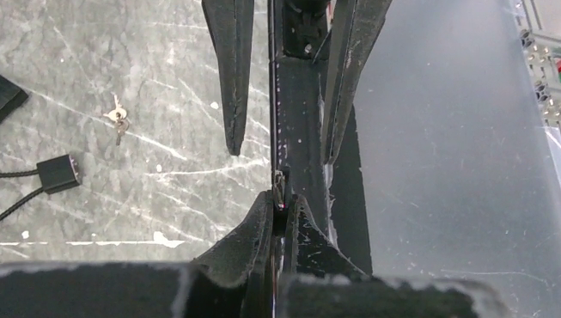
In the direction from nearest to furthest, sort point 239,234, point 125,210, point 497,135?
1. point 239,234
2. point 125,210
3. point 497,135

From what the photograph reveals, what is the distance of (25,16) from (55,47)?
2.02 inches

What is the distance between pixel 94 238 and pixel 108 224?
1.9cm

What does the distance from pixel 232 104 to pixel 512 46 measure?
75.6 cm

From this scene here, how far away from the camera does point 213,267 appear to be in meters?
0.077

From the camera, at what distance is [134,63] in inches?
18.55

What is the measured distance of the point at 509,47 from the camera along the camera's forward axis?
686mm

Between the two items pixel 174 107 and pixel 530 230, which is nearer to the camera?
pixel 174 107

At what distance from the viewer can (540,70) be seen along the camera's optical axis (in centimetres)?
69.0

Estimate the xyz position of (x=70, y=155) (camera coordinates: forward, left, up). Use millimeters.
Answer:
(400, 220, 3)

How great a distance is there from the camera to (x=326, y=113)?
13.7 centimetres

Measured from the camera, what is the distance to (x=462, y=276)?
0.496 meters

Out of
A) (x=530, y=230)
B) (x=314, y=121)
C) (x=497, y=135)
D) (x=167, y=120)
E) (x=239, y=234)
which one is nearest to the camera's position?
(x=239, y=234)

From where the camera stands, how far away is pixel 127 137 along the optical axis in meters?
0.439

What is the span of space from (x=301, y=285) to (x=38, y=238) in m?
0.433

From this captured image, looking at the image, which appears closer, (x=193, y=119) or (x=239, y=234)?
(x=239, y=234)

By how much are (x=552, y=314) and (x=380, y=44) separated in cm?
48.3

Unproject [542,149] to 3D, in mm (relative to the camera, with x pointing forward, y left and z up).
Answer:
(624, -463, 18)

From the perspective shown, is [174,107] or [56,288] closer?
[56,288]

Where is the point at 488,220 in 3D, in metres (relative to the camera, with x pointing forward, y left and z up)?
(0.539, -0.314, -0.093)

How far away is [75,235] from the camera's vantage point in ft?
1.291

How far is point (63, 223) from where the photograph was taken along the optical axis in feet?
1.293

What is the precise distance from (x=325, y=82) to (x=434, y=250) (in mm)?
280
